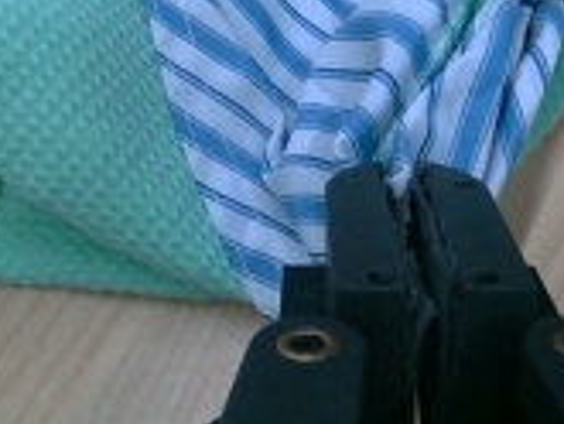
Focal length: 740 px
### Between the spot at x=261, y=377 and the spot at x=285, y=182, how much farther out is the latter? In cm, please. Answer in a sentence.
That's about 5.1 cm.

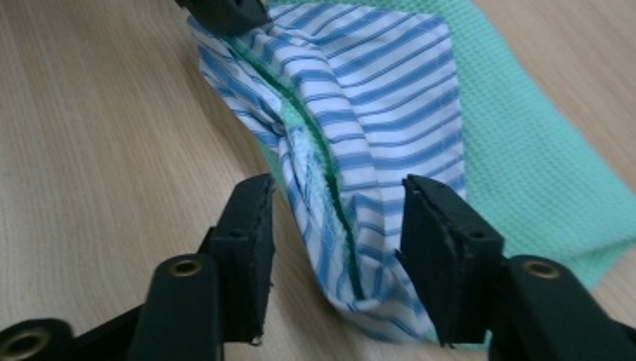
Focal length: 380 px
### Between the spot at x=506, y=285 and the spot at x=330, y=155, how much farther out is the latter? In cm, please. Answer in a sentence.
That's about 5.1 cm.

